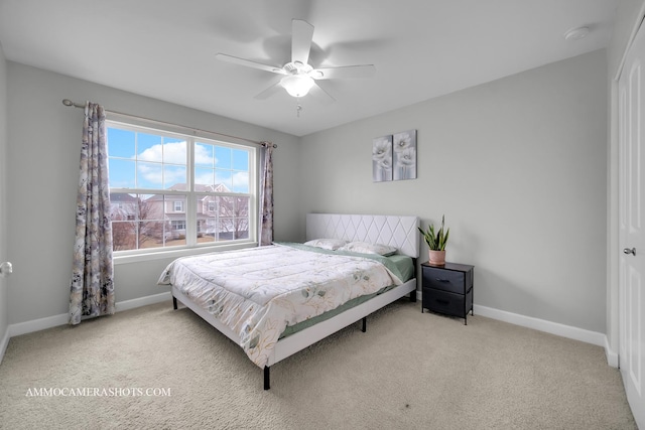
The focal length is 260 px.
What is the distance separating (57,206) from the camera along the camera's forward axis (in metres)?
2.67

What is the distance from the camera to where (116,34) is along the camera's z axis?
80.9 inches

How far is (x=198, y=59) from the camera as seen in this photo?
240cm

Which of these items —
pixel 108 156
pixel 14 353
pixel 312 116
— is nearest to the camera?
pixel 14 353

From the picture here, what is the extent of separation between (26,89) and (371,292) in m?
3.88

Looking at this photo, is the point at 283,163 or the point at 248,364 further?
the point at 283,163

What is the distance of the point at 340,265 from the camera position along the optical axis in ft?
8.94

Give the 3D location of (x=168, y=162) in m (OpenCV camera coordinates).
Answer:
(-2.09, -0.71, 3.52)

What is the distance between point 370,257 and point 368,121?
2.09 metres

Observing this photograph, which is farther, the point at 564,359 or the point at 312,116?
the point at 312,116

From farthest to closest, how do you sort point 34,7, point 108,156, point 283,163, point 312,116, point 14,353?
point 283,163 > point 312,116 > point 108,156 > point 14,353 > point 34,7

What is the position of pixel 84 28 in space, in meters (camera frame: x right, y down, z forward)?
(-1.83, -1.43, 1.99)

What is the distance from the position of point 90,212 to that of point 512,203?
4435 millimetres

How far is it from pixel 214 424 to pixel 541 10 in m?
3.37

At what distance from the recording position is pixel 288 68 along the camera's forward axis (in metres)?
2.09

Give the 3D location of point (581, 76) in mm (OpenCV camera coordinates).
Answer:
(2312, -1244, 2316)

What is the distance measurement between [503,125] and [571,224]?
1.15m

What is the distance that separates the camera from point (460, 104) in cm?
302

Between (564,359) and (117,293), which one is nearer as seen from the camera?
(564,359)

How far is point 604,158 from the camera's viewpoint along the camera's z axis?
2.22 m

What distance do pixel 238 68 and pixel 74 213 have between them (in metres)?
2.32

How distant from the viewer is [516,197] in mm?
2666

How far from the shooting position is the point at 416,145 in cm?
339
